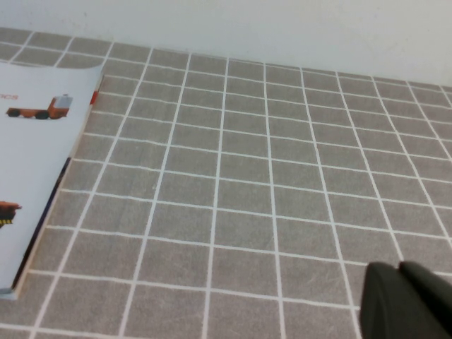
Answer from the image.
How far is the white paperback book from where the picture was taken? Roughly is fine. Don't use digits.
Sixteen inches.
